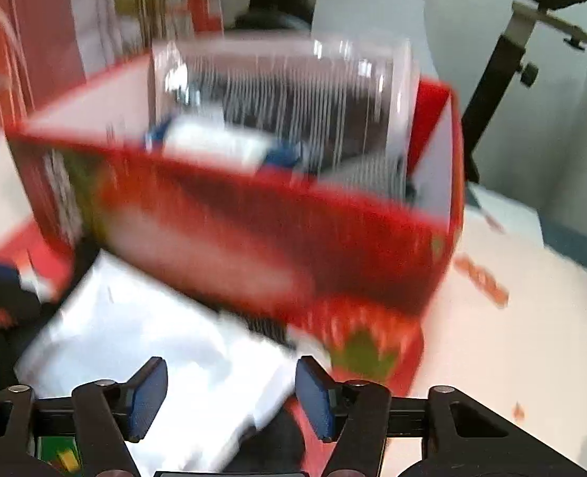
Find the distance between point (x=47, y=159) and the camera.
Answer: 227 mm
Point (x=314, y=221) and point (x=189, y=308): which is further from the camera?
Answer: Point (x=189, y=308)
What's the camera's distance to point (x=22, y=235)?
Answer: 329 mm
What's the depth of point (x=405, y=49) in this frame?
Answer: 289 mm
